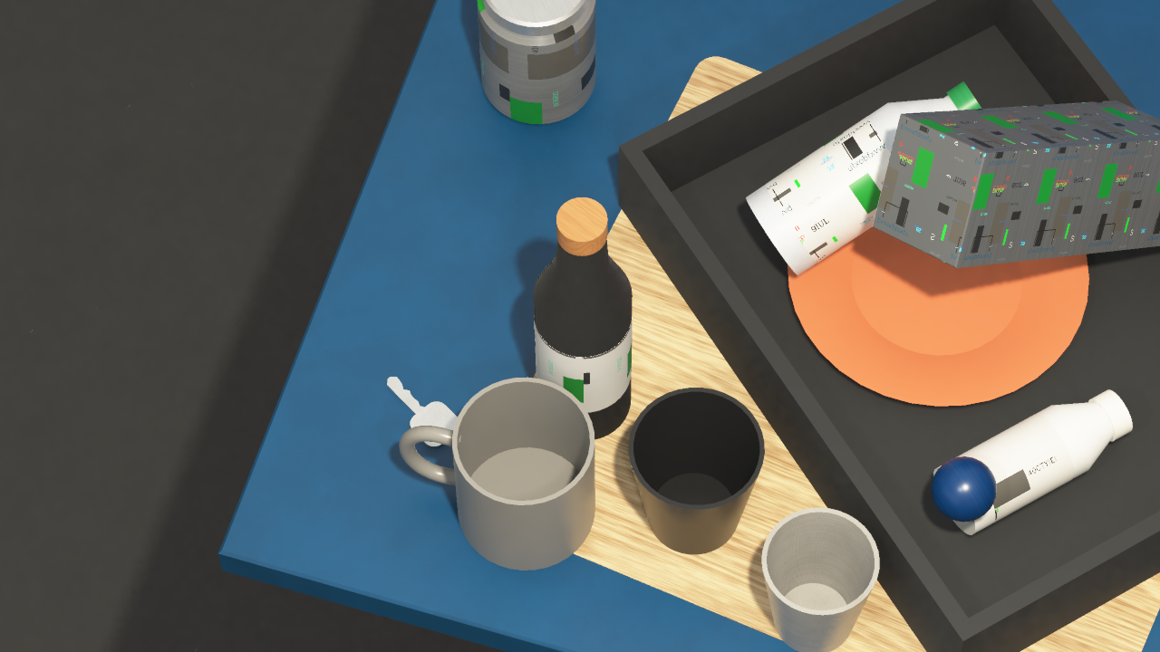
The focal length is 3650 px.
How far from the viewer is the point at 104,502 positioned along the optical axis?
10.997 ft

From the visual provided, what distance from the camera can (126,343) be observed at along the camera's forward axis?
135.02 inches

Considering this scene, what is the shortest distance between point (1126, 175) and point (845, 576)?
0.999 ft

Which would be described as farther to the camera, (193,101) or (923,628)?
(193,101)

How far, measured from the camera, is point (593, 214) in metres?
2.134

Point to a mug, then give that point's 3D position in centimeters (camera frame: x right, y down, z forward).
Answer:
(517, 472), at (-3.9, 9.2, 230.7)

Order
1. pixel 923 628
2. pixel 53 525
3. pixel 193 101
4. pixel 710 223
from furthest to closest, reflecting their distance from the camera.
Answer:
1. pixel 193 101
2. pixel 53 525
3. pixel 710 223
4. pixel 923 628

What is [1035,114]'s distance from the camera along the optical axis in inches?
89.39

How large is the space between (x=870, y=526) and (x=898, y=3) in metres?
0.369

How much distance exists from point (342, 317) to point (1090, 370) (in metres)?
0.483

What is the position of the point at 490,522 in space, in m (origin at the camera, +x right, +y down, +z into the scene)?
(-0.054, 0.120, 2.229)

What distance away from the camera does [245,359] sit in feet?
11.224

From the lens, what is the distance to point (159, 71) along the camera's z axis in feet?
11.717

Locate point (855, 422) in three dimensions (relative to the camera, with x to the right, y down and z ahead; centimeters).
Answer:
(17.5, 6.1, 232.4)

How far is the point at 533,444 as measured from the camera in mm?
2311

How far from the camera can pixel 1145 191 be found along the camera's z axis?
2287 millimetres

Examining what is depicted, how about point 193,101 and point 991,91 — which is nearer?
point 991,91

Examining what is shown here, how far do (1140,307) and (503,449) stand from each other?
424 mm
